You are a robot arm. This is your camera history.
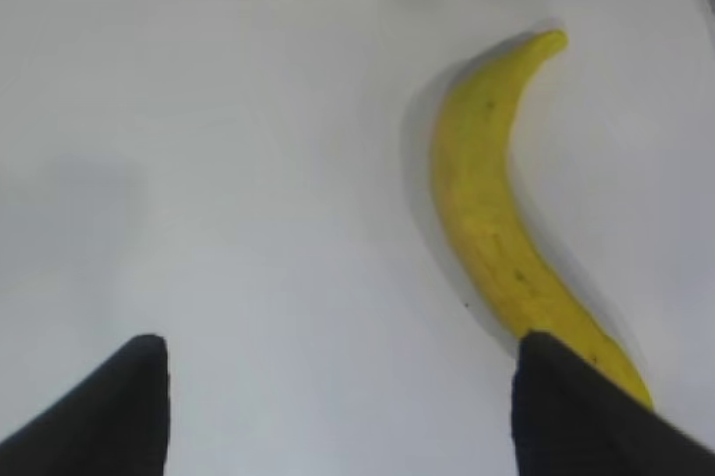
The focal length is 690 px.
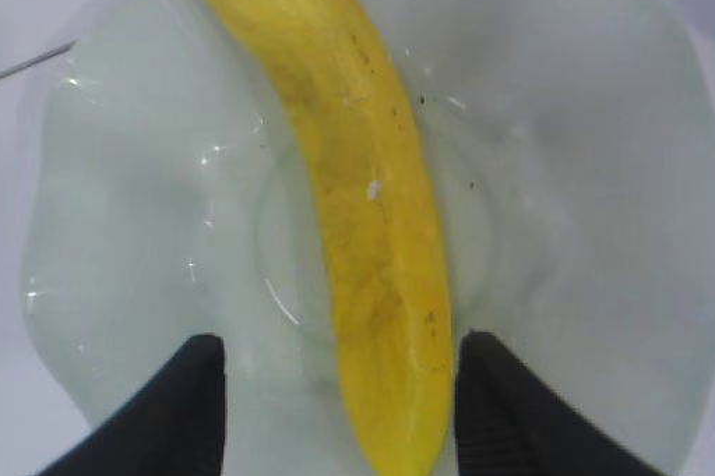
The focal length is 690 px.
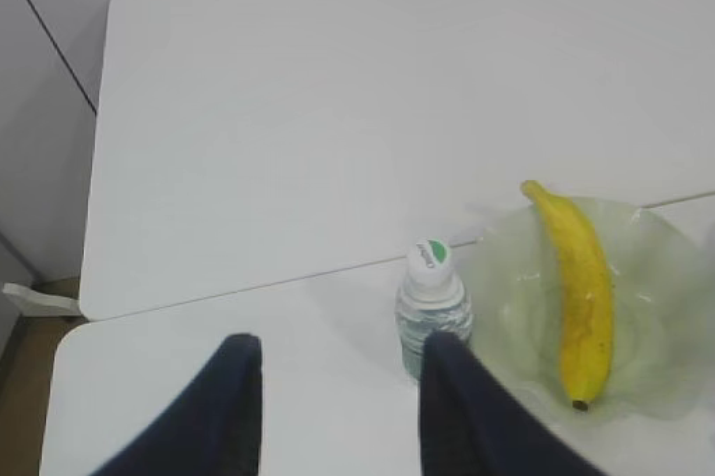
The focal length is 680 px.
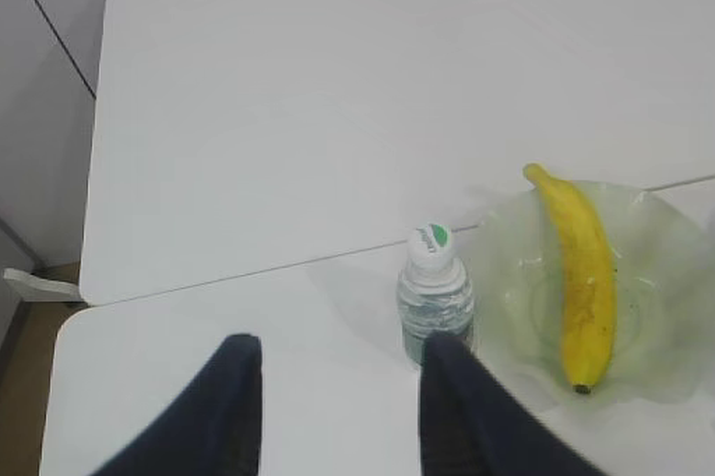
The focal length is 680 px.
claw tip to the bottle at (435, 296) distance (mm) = 395
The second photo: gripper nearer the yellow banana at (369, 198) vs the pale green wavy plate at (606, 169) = yellow banana
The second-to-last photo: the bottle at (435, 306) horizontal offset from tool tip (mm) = right 74
